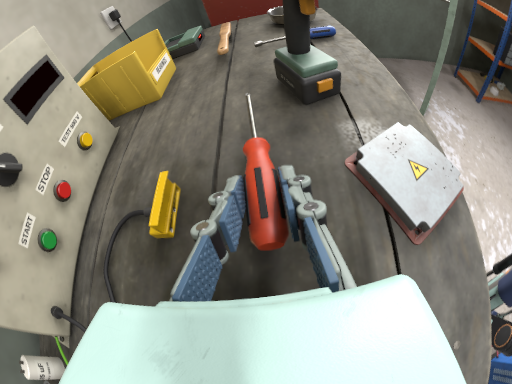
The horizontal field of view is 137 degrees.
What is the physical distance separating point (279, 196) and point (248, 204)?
0.081 ft

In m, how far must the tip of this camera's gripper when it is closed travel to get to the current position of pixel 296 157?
0.098

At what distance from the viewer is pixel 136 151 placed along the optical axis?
32.8cm

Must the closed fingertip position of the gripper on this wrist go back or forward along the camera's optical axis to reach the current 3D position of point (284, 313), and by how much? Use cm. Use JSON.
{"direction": "back", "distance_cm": 13.0}

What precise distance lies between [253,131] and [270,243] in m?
0.120

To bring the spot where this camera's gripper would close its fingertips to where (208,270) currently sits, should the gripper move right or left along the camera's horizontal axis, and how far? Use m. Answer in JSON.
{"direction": "left", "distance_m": 0.029}

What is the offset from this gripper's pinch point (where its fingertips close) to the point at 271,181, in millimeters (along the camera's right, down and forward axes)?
(8, -10, -1)

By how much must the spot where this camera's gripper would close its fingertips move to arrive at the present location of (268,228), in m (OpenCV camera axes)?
(0.004, 0.024, -0.023)

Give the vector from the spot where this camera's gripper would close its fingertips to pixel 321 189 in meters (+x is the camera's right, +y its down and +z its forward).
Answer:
(0.065, -0.004, 0.051)

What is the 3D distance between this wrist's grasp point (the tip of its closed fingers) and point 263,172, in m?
0.017

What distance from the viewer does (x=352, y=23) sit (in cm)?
134.2

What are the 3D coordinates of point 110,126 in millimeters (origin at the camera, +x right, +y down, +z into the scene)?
(-294, -132, 349)

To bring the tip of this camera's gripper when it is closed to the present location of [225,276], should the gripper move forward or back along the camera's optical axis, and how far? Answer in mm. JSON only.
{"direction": "forward", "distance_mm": 28}

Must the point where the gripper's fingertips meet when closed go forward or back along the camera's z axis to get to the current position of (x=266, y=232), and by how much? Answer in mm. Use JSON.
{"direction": "back", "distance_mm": 24}

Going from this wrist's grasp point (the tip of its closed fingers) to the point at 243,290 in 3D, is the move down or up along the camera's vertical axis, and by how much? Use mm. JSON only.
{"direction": "down", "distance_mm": 92}

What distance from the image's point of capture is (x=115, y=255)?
237 millimetres

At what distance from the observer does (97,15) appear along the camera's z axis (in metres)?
0.385

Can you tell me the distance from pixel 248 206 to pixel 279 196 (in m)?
0.025

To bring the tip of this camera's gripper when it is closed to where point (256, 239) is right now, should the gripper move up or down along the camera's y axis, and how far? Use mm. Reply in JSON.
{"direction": "down", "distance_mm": 33}

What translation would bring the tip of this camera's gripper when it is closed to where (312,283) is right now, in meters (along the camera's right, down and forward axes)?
(0.047, 0.082, 0.008)
